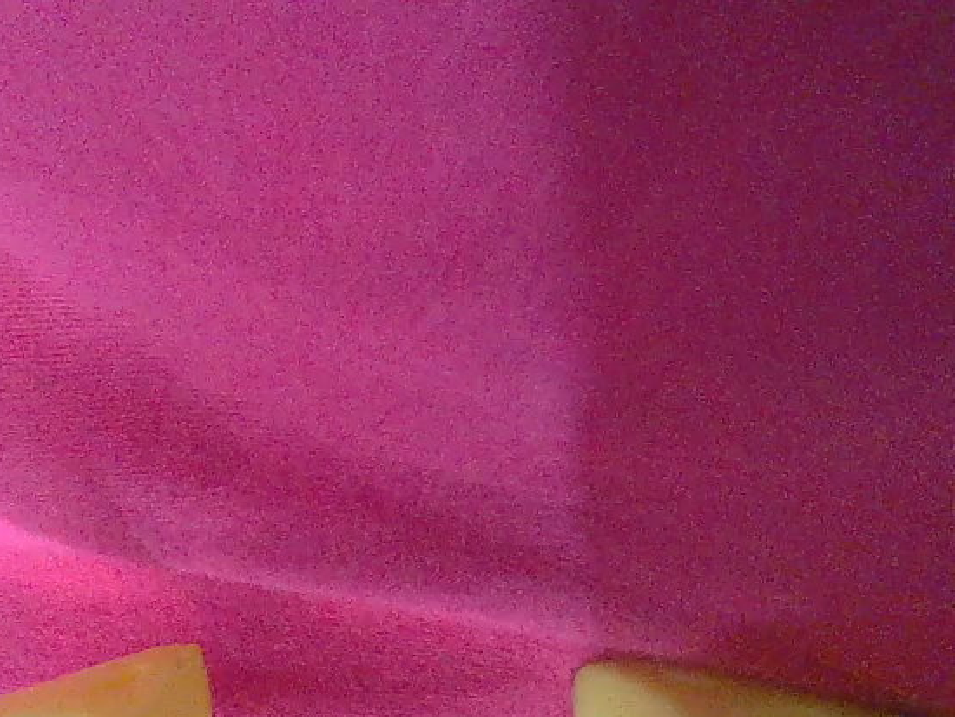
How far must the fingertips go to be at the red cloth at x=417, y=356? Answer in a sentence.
Measured from the fingertips, the red cloth at x=417, y=356 is 4.8 centimeters away.
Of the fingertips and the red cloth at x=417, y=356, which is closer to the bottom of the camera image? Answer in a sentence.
The fingertips are closer to the bottom edge than the red cloth at x=417, y=356.
